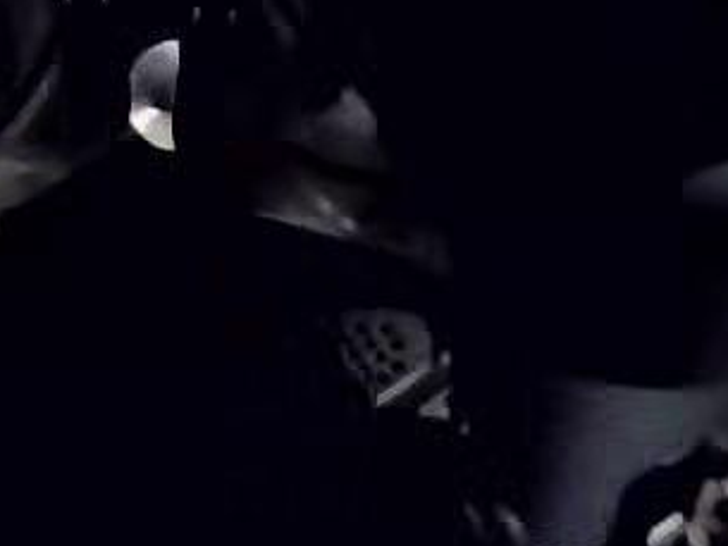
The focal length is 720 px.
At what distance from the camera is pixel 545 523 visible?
0.098 metres

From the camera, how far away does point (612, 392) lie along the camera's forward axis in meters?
0.074

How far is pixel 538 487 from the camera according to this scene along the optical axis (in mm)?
92

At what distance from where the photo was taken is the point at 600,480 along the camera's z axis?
0.286 ft

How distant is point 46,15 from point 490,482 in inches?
3.69

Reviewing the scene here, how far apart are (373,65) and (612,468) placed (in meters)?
0.052

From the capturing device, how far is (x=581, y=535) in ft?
0.321

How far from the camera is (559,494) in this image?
0.092 m

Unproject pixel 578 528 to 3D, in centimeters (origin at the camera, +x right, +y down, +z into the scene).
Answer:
(2.5, 3.0, 9.6)

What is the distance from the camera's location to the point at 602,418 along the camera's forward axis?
7.7cm

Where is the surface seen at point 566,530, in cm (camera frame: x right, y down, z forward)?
(2.4, 3.1, 9.7)

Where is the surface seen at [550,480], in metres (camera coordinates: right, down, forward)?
(0.020, 0.023, 0.090)

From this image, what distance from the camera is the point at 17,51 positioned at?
108 millimetres

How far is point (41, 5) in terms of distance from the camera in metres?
0.105
